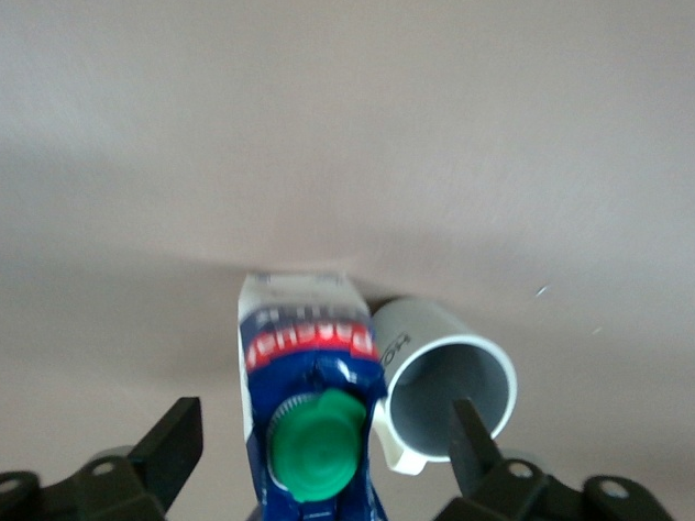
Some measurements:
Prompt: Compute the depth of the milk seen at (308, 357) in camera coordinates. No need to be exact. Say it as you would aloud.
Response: Seven inches.

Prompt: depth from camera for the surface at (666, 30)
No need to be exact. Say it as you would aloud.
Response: Thirteen inches.

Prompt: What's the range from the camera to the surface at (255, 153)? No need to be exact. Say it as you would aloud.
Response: Twelve inches.

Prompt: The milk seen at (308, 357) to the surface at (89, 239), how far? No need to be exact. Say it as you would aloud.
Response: Eight inches.

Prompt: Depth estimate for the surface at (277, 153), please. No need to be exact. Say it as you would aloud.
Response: Twelve inches.

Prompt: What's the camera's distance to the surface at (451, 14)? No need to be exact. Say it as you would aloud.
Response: Twelve inches.

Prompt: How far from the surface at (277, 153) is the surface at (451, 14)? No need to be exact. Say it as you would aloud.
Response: Six inches.

